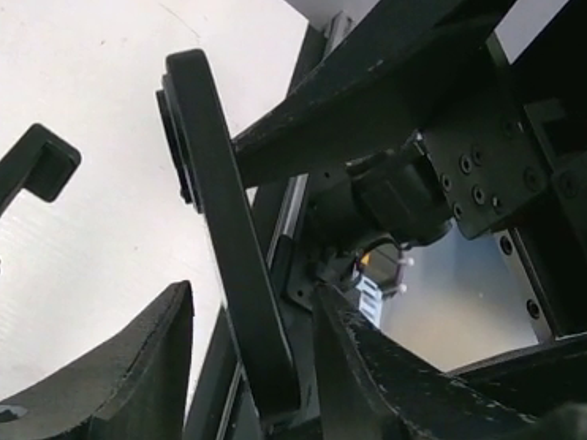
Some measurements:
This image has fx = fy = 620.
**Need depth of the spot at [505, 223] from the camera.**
The depth is 0.185 m.

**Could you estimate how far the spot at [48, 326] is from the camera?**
Around 0.402 m.

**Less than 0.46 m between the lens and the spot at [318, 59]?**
No.

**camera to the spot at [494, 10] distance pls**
Maybe 0.142 m.

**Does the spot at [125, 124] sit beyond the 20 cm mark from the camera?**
Yes.

